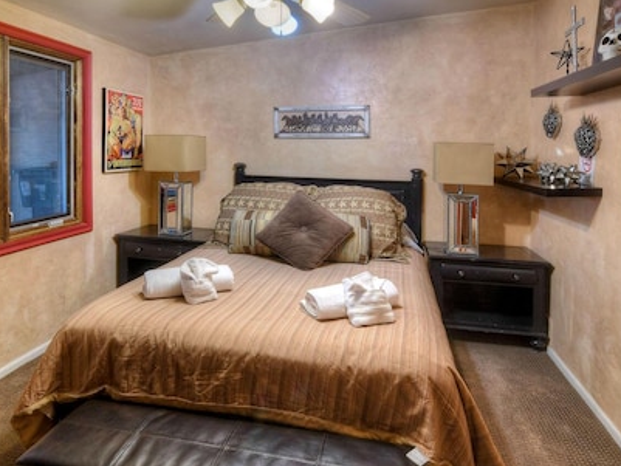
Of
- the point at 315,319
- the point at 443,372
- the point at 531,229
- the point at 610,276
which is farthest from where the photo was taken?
the point at 531,229

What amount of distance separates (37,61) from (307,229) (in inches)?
83.7

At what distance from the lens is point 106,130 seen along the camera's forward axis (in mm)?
3889

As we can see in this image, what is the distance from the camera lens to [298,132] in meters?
4.29

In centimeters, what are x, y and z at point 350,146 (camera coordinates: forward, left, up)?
(421, -33, 73)

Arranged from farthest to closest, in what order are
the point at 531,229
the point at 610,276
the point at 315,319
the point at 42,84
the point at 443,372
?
1. the point at 531,229
2. the point at 42,84
3. the point at 610,276
4. the point at 315,319
5. the point at 443,372

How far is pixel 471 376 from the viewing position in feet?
10.3

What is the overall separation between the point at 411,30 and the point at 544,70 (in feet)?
3.47

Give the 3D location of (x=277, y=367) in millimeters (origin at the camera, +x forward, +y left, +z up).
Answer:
(1827, 125, -510)

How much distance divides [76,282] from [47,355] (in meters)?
1.75

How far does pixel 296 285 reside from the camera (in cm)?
269

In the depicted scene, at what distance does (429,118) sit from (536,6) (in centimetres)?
107

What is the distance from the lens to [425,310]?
232cm

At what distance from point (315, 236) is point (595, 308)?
167cm

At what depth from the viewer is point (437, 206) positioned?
4.13 meters

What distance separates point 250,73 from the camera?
4.33 meters

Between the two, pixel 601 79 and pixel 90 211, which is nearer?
pixel 601 79

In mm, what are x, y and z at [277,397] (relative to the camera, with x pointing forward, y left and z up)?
(1820, 125, -619)

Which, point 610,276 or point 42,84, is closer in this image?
point 610,276

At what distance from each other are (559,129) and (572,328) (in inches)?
52.2

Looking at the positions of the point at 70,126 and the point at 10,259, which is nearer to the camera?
the point at 10,259

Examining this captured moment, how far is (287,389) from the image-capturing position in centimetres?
181

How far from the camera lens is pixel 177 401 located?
1910 mm
